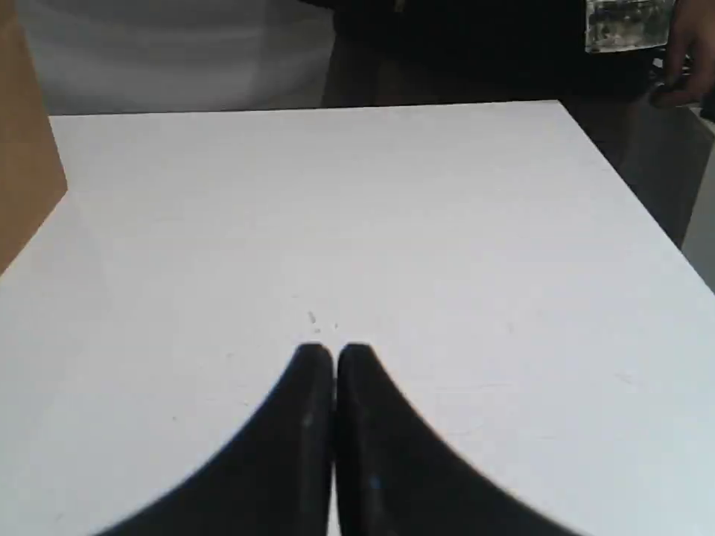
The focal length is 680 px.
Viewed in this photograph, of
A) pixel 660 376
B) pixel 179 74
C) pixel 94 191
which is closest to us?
pixel 660 376

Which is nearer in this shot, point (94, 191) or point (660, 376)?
point (660, 376)

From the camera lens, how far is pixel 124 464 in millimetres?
322

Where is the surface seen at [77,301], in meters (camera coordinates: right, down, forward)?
(-0.175, 0.021, 0.419)

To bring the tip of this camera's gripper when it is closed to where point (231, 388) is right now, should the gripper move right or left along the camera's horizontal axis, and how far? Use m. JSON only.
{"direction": "left", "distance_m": 0.063}

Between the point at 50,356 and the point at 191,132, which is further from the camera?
the point at 191,132

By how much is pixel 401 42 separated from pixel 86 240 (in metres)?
0.447

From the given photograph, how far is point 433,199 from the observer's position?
52.5cm

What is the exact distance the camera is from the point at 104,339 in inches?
15.42

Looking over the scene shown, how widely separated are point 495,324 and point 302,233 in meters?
0.155

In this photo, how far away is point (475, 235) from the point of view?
0.484m

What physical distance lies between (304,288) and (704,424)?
230 mm

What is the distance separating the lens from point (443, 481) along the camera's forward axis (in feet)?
0.244

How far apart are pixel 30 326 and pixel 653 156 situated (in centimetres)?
86.7

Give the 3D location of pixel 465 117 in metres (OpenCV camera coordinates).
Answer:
(0.103, -0.144, 0.649)

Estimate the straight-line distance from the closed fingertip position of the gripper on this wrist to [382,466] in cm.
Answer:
4.6

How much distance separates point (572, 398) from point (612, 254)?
0.471 ft

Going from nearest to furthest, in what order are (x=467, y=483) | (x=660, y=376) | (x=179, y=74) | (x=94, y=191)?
(x=467, y=483) → (x=660, y=376) → (x=94, y=191) → (x=179, y=74)

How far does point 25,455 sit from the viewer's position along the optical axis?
12.85 inches

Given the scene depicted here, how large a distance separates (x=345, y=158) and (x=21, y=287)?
0.900 ft

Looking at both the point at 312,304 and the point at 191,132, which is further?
the point at 191,132

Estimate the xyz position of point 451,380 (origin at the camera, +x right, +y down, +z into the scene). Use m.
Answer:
(0.050, 0.060, 0.368)

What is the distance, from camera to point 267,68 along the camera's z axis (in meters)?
0.776

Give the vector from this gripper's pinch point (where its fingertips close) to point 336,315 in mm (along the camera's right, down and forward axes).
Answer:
(-9, 6, 289)

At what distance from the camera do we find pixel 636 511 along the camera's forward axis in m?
0.307

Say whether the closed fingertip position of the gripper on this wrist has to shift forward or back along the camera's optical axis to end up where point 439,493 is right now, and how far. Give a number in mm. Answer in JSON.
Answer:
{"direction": "back", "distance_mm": 51}

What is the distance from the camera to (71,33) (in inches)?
26.52
